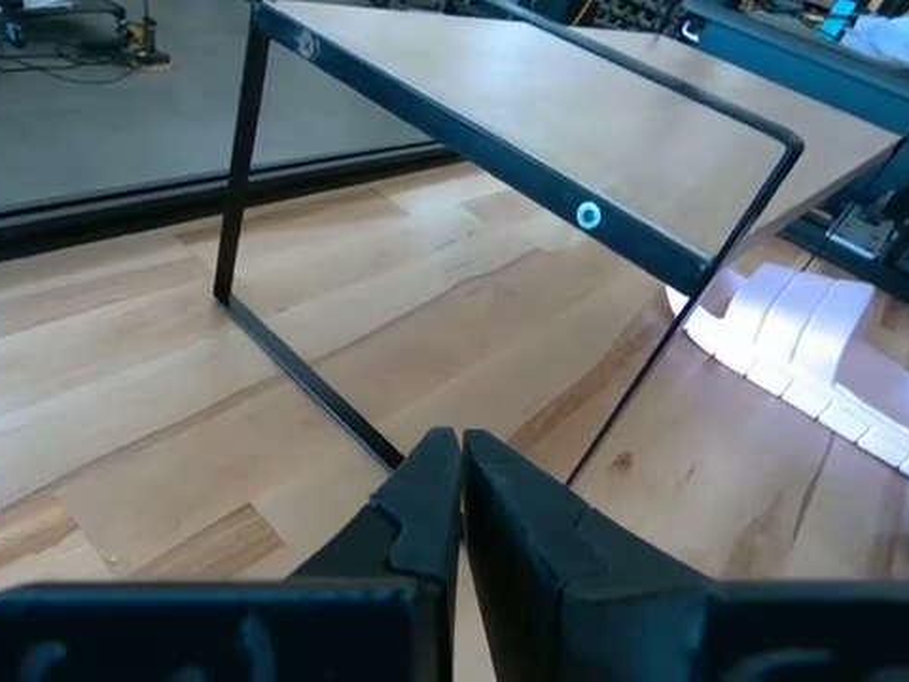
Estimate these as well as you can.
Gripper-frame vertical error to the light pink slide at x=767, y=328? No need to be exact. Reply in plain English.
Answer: Move 8 cm down.
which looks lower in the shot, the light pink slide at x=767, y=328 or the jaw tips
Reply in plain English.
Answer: The jaw tips are lower in the shot.
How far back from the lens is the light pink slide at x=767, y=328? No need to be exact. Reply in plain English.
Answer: Somewhere near 42 cm.
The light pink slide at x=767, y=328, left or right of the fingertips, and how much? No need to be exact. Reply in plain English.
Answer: 24 cm to the right or so.
